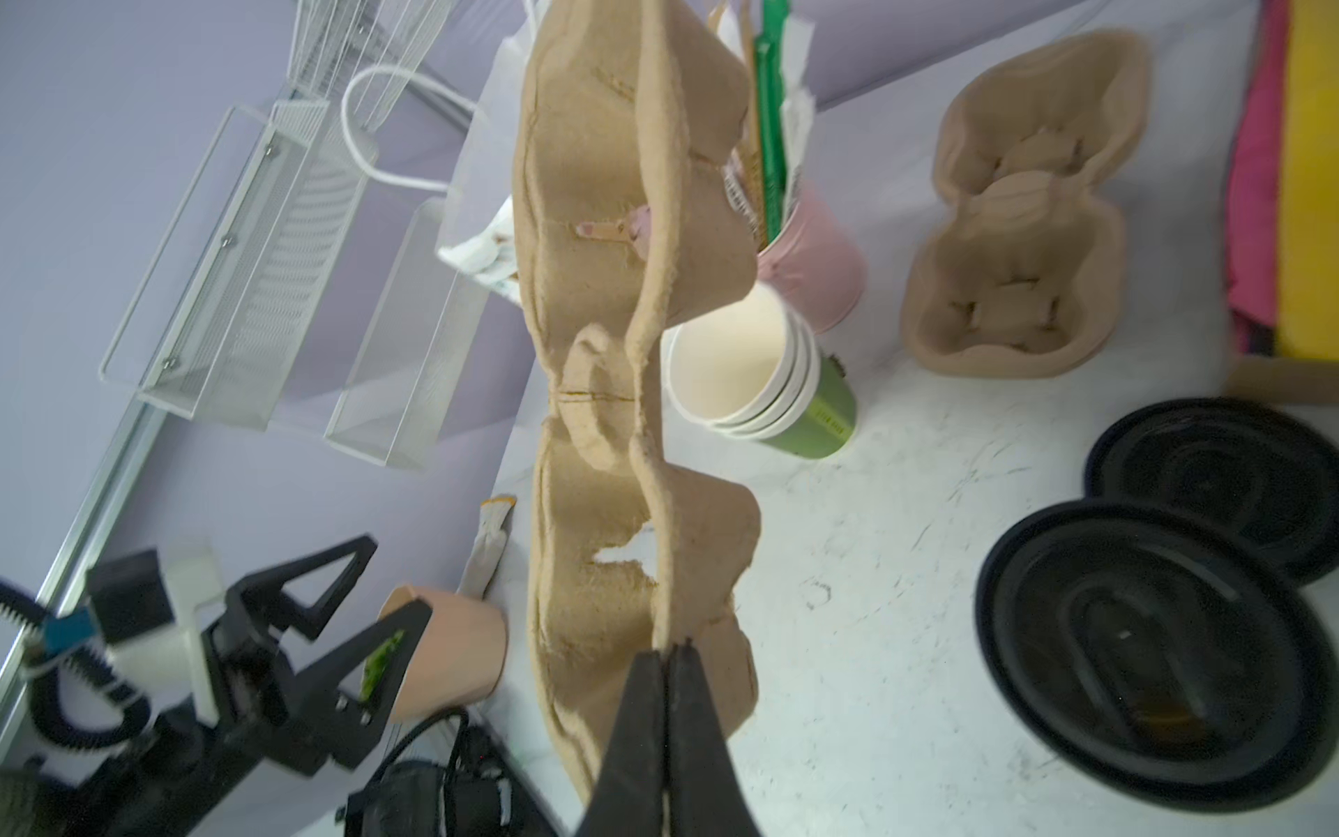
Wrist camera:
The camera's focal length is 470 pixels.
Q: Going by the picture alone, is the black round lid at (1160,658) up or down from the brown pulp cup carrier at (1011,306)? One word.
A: down
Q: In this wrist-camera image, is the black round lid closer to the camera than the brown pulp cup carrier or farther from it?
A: closer
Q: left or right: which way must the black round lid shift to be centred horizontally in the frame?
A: left
